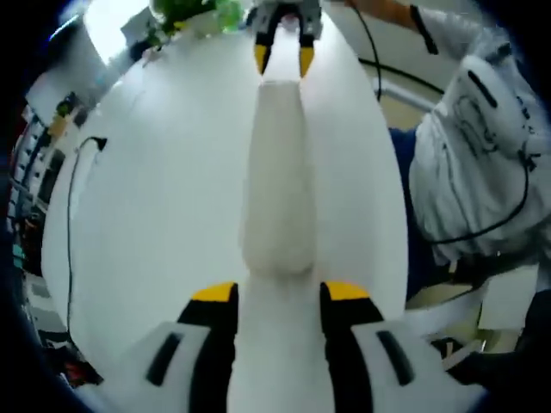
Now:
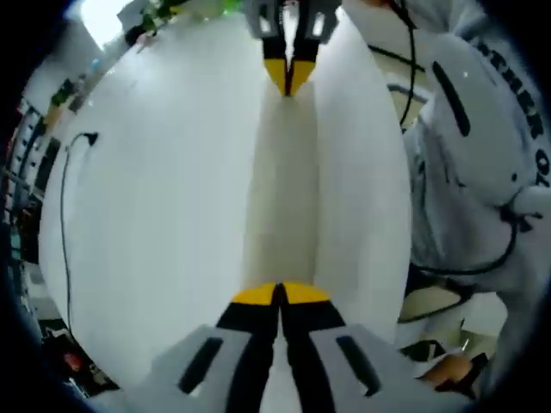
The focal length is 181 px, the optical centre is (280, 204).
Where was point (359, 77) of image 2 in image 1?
[347, 83]
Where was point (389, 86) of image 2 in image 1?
[378, 93]
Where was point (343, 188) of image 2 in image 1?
[336, 175]
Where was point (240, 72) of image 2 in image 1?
[239, 83]
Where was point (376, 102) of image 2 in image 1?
[363, 103]
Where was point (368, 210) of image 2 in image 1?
[361, 194]
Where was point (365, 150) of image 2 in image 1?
[354, 142]
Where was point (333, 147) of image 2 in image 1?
[324, 141]
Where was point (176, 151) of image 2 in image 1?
[180, 151]
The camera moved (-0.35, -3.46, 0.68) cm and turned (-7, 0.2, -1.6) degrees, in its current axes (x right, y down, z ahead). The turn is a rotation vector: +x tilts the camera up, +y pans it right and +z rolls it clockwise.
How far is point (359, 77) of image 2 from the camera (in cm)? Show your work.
In image 1: (347, 83)
Lens distortion: too large to triangulate
Depth by eye ≈ 21.5 cm
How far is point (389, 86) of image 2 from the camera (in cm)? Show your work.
In image 1: (378, 93)
Lens distortion: too large to triangulate
Depth by eye ≈ 30.6 cm
